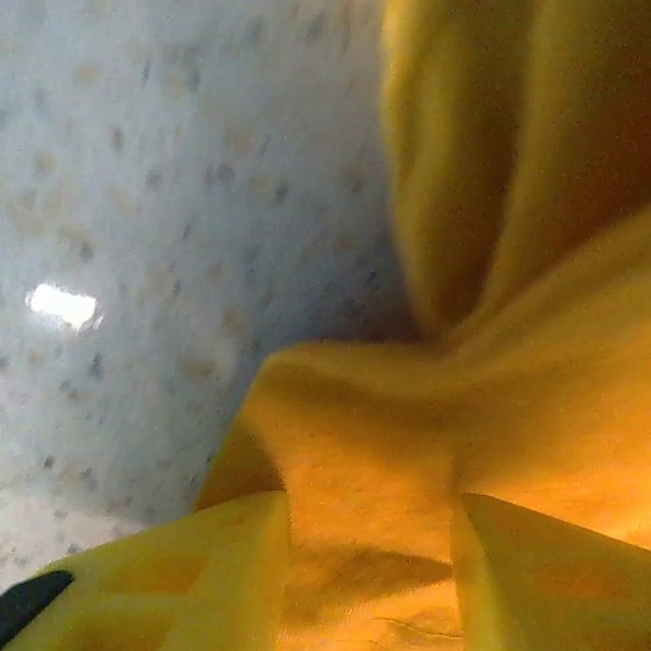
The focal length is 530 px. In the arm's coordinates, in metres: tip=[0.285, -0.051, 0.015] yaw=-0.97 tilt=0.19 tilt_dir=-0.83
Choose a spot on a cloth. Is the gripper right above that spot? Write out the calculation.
Cloth: at (594, 152)
Where the gripper would land: (368, 512)
Gap right in the image: about 0.032 m
Gap up in the image: about 0.061 m
Image right, in the arm's axes = (cos(yaw), sin(yaw)) = (cos(-0.97), sin(-0.97)) = (0.565, -0.825)
Image up, in the arm's axes = (-sin(yaw), cos(yaw)) = (0.825, 0.565)
Move = gap right * image right + gap up * image up = 0.032 * (0.565, -0.825) + 0.061 * (0.825, 0.565) = (0.068, 0.008) m
Target = tip + move = (0.285, -0.051) + (0.068, 0.008) = (0.353, -0.043) m
Distance to move = sqrt(0.068^2 + 0.008^2) = 0.068 m
Lined up (within 0.02 m)? 0.068 >= 0.02, so no
